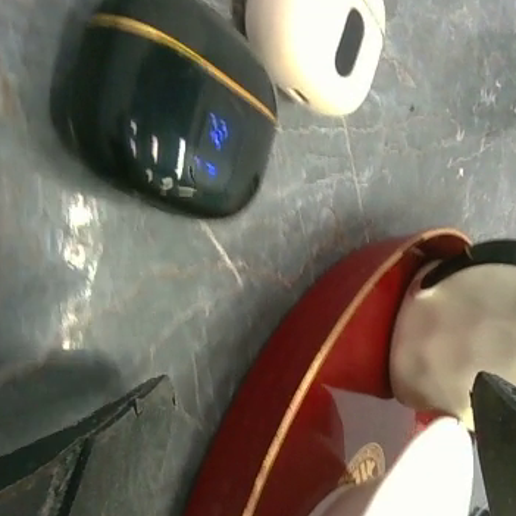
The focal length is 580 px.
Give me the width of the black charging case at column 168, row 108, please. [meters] Roughly 0.048 m.
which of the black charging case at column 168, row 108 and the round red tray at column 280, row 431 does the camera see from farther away The round red tray is more distant.
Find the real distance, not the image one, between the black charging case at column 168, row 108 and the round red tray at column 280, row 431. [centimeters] About 9.6 cm apart.
